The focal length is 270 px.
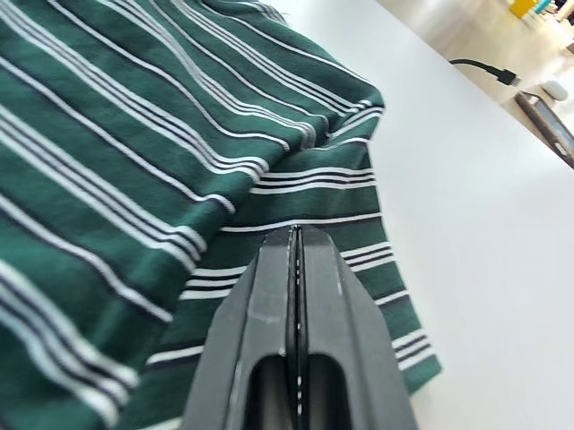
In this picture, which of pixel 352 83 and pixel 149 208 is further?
pixel 352 83

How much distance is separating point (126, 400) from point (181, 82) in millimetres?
130

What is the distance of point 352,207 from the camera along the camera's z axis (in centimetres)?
11.2

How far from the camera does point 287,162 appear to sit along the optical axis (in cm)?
11.5

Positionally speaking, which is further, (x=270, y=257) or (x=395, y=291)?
(x=395, y=291)

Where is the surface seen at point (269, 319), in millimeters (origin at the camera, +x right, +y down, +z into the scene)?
(-4, 19, 57)

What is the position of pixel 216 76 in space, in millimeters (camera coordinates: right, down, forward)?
(-39, -81, 148)

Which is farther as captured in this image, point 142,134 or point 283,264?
point 142,134

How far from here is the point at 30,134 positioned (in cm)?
9.3

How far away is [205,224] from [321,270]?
43 millimetres

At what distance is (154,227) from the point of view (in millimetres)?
84

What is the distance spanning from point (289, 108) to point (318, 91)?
0.019 meters

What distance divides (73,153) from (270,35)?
0.132 meters

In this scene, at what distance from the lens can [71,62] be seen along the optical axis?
0.096 m

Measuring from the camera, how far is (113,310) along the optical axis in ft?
0.248

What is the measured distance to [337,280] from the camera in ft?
0.208

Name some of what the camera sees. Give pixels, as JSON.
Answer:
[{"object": "black cable", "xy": [484, 69]}]

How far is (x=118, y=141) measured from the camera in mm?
90
